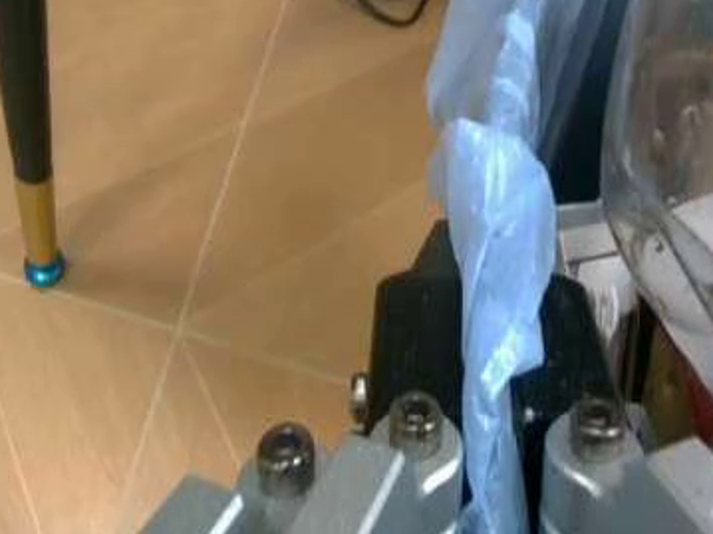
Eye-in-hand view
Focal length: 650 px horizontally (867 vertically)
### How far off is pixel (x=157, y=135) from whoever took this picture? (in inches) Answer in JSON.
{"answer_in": 27.2}

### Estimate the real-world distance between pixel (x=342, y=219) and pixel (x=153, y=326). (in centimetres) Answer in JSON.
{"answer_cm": 20.0}

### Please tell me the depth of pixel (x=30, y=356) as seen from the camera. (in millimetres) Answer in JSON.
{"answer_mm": 576}

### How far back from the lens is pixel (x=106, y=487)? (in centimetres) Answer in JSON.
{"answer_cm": 53.8}

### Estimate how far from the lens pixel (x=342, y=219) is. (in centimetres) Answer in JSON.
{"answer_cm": 67.6}

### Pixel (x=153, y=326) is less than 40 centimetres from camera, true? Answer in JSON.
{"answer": false}

